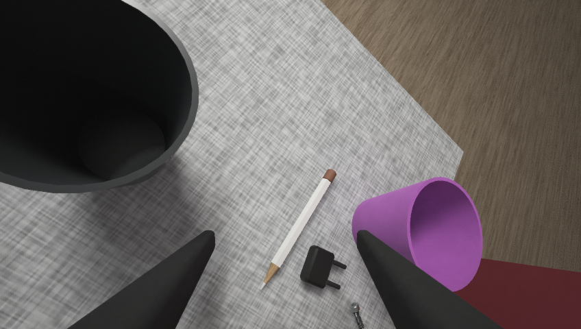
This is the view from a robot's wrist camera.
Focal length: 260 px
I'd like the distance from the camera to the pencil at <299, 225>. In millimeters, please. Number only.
238
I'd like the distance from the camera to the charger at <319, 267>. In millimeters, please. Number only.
233
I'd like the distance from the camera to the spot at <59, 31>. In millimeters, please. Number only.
123
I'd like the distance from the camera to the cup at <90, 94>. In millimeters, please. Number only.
171
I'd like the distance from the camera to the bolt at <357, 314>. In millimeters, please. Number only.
250
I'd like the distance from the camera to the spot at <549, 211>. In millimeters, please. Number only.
1615
